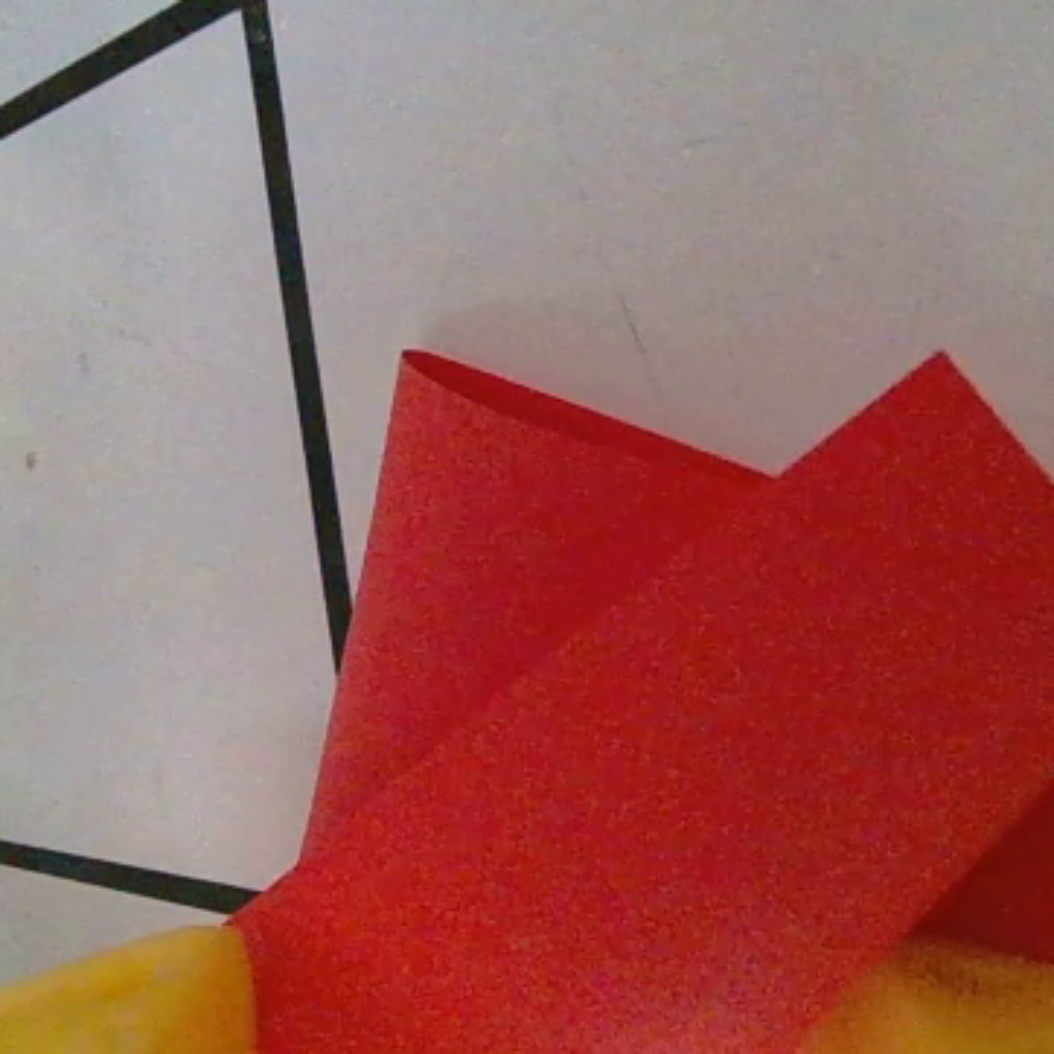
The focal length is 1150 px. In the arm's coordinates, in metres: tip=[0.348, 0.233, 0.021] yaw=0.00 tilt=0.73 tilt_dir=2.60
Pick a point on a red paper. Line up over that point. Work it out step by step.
Red paper: pixel (548, 944)
Where the gripper would land: (531, 981)
Offset right in the picture ≈ 0.008 m
Offset up in the picture ≈ 0.009 m
Picture right, in the arm's axes = (cos(yaw), sin(yaw)) = (cos(0.00), sin(0.00)) = (1.000, 0.000)
Picture up, in the arm's axes = (-sin(yaw), cos(yaw)) = (0.000, 1.000)
Move = offset right · picture right + offset up · picture up = 0.008 · (1.000, 0.000) + 0.009 · (0.000, 1.000) = (0.008, 0.009) m
New position = tip + move = (0.348, 0.233) + (0.008, 0.009) = (0.356, 0.242) m
Distance to move = √(0.008² + 0.009²) = 0.012 m
Lined up before the move (within 0.02 m)? 0.012 < 0.02, so yes
